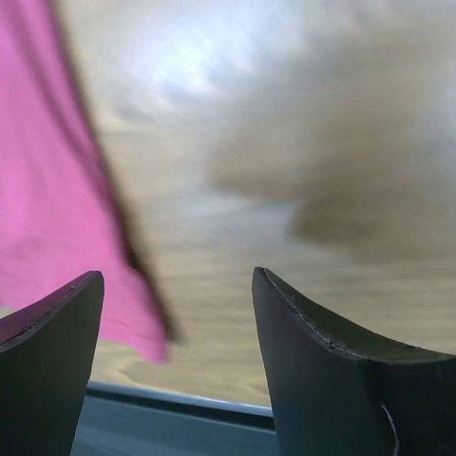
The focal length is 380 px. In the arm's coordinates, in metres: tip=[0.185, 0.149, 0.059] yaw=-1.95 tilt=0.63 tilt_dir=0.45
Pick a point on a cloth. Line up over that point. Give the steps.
Cloth: pixel (1, 209)
Where the gripper would land: (221, 234)
Error right in the image ≈ -0.164 m
Error up in the image ≈ -0.016 m, ignoring height (the point only appears above the landing spot because of the viewpoint)
Image right, in the arm's axes = (cos(yaw), sin(yaw)) = (cos(-1.95), sin(-1.95)) = (-0.370, -0.929)
Image up, in the arm's axes = (-sin(yaw), cos(yaw)) = (0.929, -0.370)
Move = error right × image right + error up × image up = -0.164 × (-0.370, -0.929) + (-0.016) × (0.929, -0.370) = (0.046, 0.158) m
Target = tip + move = (0.185, 0.149) + (0.046, 0.158) = (0.231, 0.307) m
Distance to move = √(0.046² + 0.158²) = 0.165 m
Lined up before the move (within 0.02 m)? 0.165 ≥ 0.02, so no
